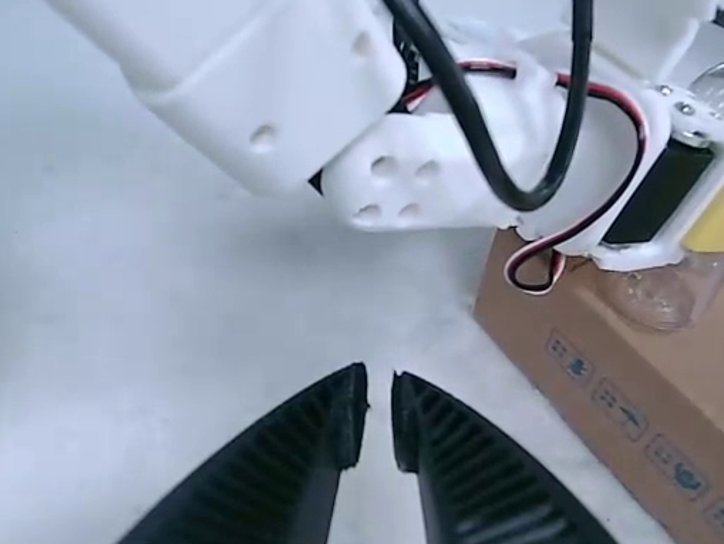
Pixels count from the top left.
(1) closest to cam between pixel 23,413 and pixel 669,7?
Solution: pixel 669,7
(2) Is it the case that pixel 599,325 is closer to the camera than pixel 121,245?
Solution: yes
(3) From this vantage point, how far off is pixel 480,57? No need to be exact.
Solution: 15 cm
